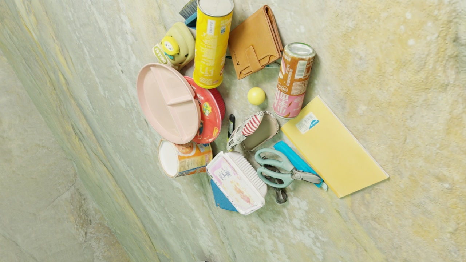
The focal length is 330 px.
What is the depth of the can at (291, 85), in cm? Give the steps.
Endpoints: (302, 42), (282, 118)
Actual size ~ 15.2 cm
Size in pixels = sqrt((302 - 282)**2 + (118 - 42)**2) = 79 px
Depth = focal length * actual size / size in pixels = 330 * 15.2 / 79 = 63.5 cm
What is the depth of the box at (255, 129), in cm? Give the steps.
Endpoints: (227, 150), (274, 117)
Actual size ~ 13.8 cm
Size in pixels = sqrt((274 - 227)**2 + (150 - 117)**2) = 57 px
Depth = focal length * actual size / size in pixels = 330 * 13.8 / 57 = 79.9 cm
